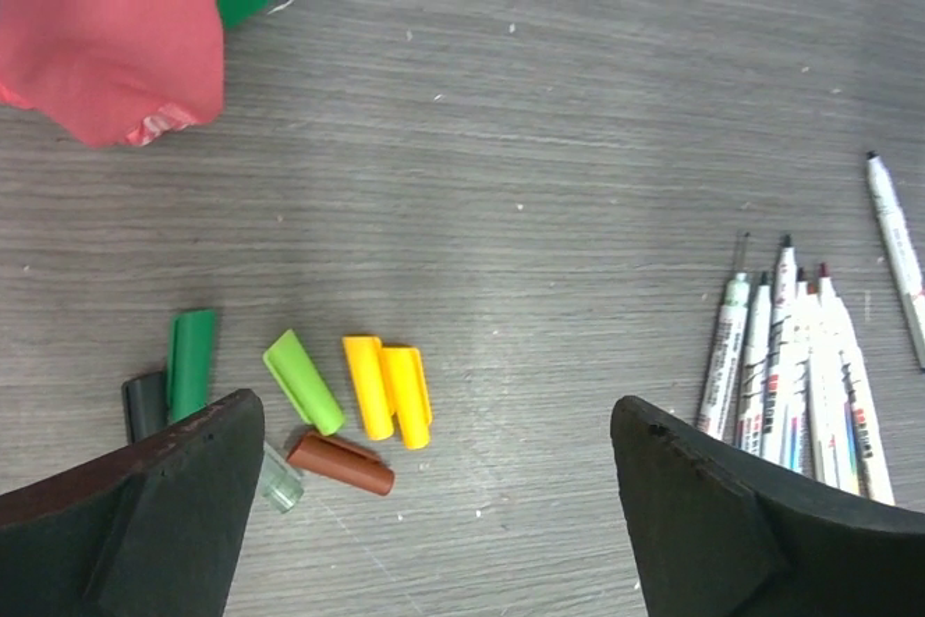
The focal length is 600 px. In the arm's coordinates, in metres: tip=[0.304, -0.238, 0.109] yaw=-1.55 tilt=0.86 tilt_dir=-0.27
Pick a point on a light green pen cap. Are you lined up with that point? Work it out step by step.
Light green pen cap: at (287, 361)
Spot straight below the gripper: (368, 373)
Error right in the image ≈ -0.029 m
Error up in the image ≈ 0.005 m
Image right, in the arm's axes = (cos(yaw), sin(yaw)) = (cos(-1.55), sin(-1.55)) = (0.021, -1.000)
Image up, in the arm's axes = (-sin(yaw), cos(yaw)) = (1.000, 0.021)
Move = error right × image right + error up × image up = -0.029 × (0.021, -1.000) + 0.005 × (1.000, 0.021) = (0.004, 0.029) m
New position = tip + move = (0.304, -0.238) + (0.004, 0.029) = (0.308, -0.209) m
Distance to move = √(0.004² + 0.029²) = 0.029 m
Lined up (within 0.02 m)? 0.029 ≥ 0.02, so no
